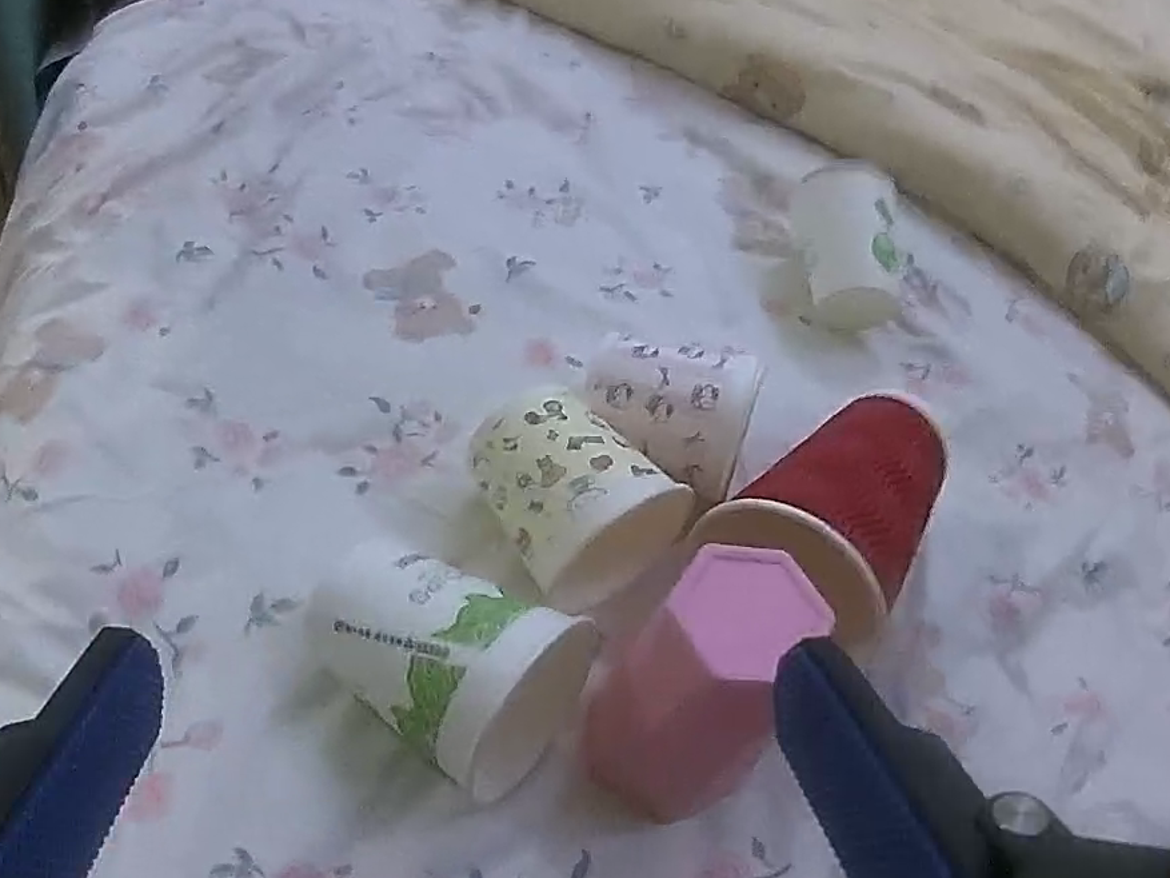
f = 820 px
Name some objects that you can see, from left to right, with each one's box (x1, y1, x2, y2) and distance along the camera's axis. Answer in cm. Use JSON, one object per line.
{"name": "white patterned paper cup", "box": [310, 540, 598, 803], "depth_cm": 23.2}
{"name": "white patterned paper cup", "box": [470, 388, 695, 611], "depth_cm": 28.2}
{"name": "pink hexagonal cup", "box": [582, 544, 834, 823], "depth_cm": 22.5}
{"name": "white patterned paper cup", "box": [584, 336, 764, 504], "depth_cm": 32.7}
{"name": "red paper cup", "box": [692, 394, 947, 647], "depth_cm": 27.4}
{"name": "white patterned paper cup", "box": [788, 161, 910, 332], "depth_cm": 42.8}

